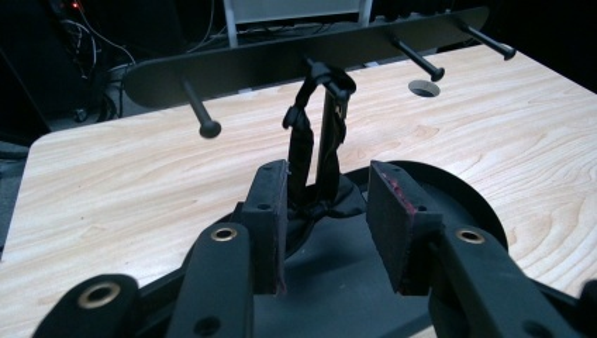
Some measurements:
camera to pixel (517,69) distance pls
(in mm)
523 mm

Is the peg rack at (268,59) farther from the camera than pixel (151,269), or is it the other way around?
pixel (151,269)

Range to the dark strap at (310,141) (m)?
0.183 m

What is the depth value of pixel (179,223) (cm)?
31.1 cm

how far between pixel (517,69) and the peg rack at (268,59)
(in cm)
54.7 cm

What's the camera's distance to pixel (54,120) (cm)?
135.2 cm

